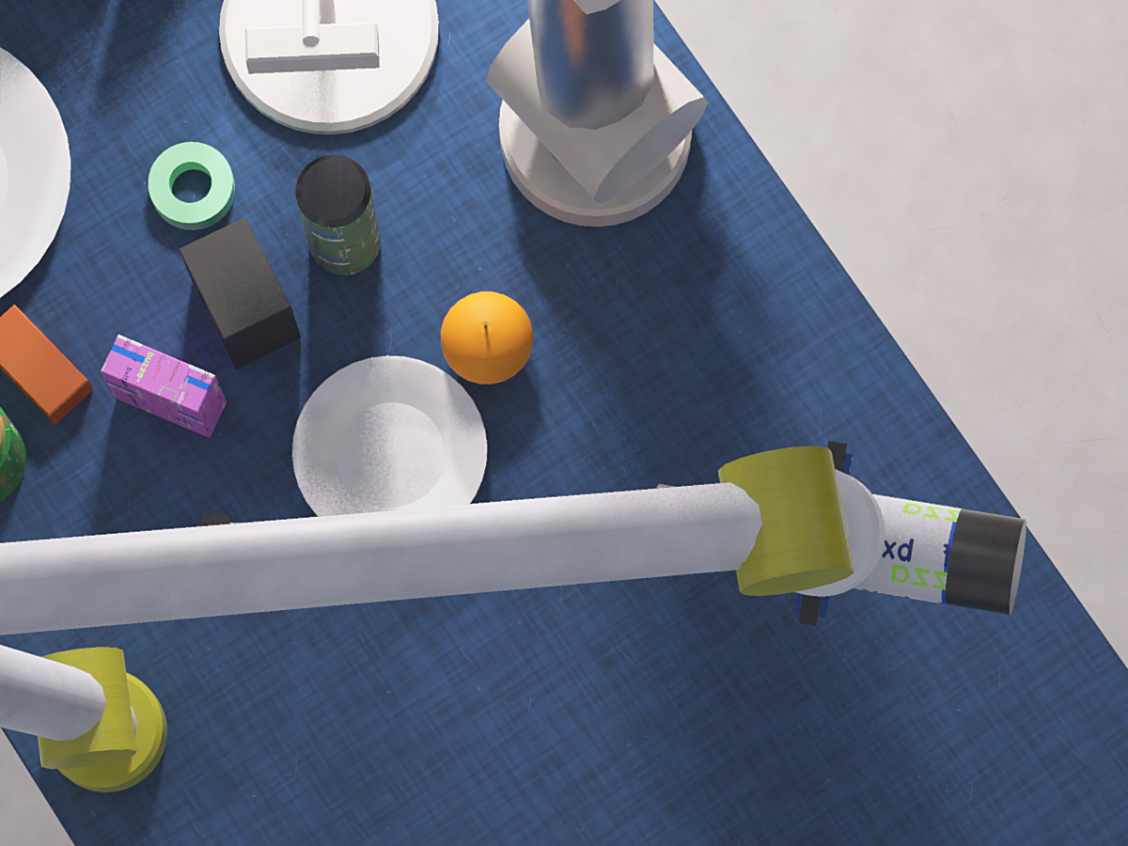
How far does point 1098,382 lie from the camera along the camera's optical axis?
332.3cm

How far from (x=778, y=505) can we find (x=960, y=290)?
1588 mm

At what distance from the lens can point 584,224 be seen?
2.406 metres

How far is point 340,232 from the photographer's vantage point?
229.4 cm

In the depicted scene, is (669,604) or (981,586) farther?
(669,604)

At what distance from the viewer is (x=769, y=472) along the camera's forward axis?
1.798 meters

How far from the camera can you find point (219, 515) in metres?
2.361

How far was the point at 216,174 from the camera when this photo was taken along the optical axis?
240.4 centimetres

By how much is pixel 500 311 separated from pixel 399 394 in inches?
4.05

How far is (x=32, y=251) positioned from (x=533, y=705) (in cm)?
49.6

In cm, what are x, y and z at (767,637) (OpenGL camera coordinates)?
(14.7, -15.5, -234.5)

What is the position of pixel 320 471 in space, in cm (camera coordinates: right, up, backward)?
(-17.7, -3.5, -236.1)

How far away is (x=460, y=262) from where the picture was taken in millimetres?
2408

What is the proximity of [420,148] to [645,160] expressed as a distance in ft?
0.632

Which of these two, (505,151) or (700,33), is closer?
(505,151)

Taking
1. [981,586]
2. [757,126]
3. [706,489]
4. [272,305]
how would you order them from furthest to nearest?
1. [757,126]
2. [272,305]
3. [981,586]
4. [706,489]

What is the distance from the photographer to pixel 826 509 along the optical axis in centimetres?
180.1
